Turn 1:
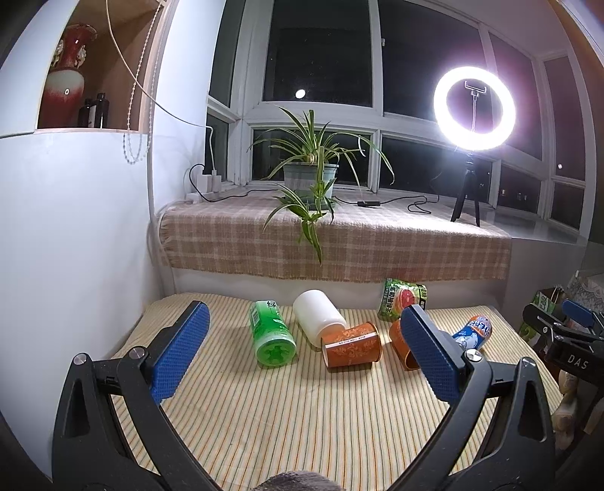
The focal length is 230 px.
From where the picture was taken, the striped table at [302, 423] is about 22.9 centimetres away.
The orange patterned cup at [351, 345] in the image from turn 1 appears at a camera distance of 31.3 centimetres.
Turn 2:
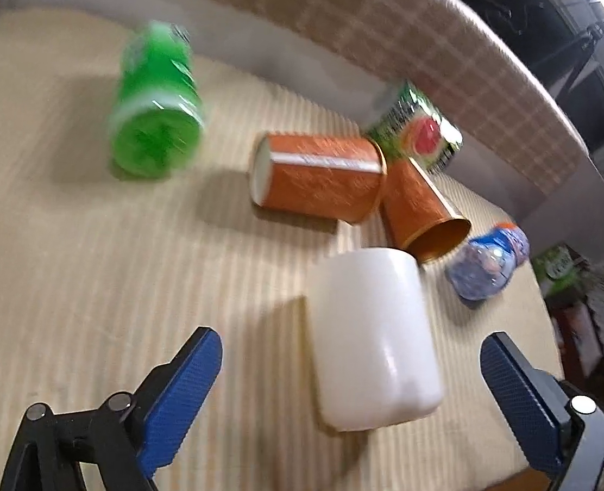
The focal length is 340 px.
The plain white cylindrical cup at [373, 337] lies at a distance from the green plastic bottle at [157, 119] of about 17.2 centimetres.
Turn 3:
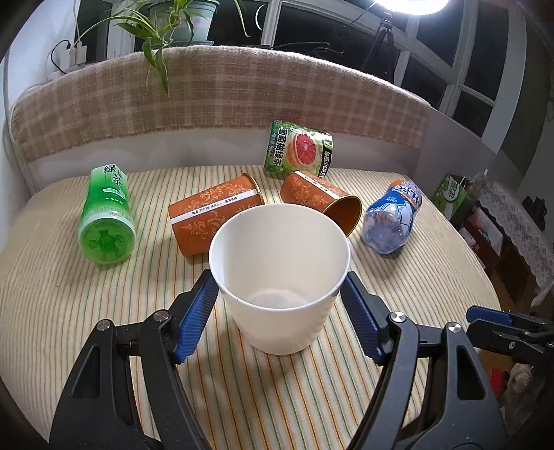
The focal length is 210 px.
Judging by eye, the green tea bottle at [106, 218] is 14.3 centimetres from the camera.
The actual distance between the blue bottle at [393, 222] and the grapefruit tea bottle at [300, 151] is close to 15.9 centimetres.
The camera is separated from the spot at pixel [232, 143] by 33.4 centimetres.
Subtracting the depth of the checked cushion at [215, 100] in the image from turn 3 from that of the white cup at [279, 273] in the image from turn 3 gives -11.3 centimetres.
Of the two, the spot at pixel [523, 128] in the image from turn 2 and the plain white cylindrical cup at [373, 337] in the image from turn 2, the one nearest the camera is the plain white cylindrical cup at [373, 337] in the image from turn 2.
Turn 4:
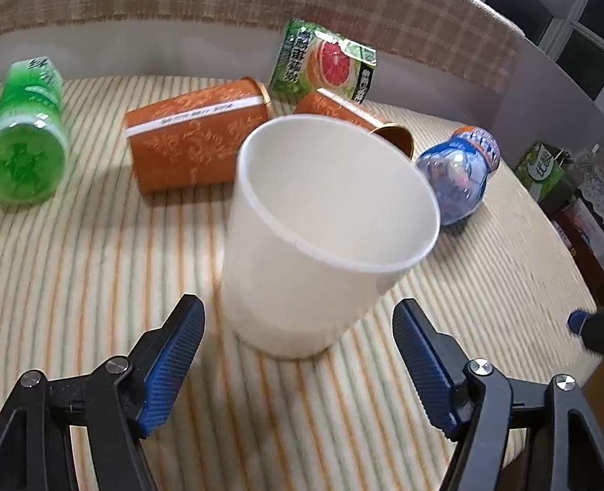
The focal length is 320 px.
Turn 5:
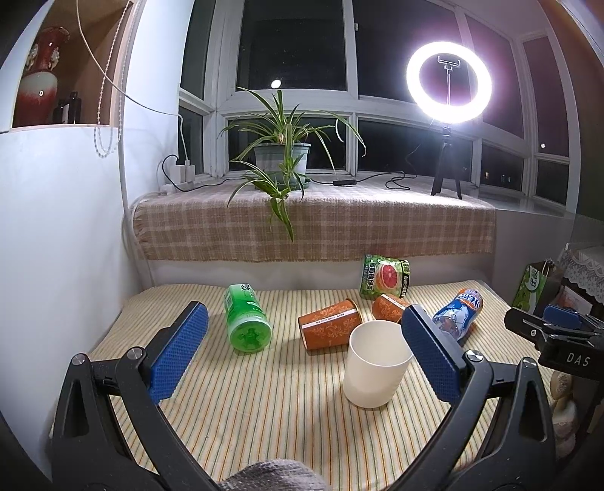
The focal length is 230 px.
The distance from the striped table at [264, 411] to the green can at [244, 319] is 13.1 centimetres.
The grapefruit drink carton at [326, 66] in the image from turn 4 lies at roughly 26.7 centimetres from the camera.
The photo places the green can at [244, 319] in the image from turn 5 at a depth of 30.2 centimetres.
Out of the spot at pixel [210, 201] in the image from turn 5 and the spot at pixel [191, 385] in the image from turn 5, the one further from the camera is the spot at pixel [210, 201] in the image from turn 5.
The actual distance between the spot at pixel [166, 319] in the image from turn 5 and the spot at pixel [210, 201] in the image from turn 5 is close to 24.9 centimetres.
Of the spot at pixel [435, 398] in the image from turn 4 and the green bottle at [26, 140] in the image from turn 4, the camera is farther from the green bottle at [26, 140] in the image from turn 4.
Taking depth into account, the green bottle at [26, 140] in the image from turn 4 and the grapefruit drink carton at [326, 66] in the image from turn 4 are 25.6 centimetres apart.
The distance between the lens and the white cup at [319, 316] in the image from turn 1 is 36.8 centimetres.
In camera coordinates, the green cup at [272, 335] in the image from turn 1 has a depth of 32.1 centimetres.
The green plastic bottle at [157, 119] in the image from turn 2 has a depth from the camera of 17.5 centimetres.
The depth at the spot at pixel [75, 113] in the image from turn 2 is 19.7 centimetres.
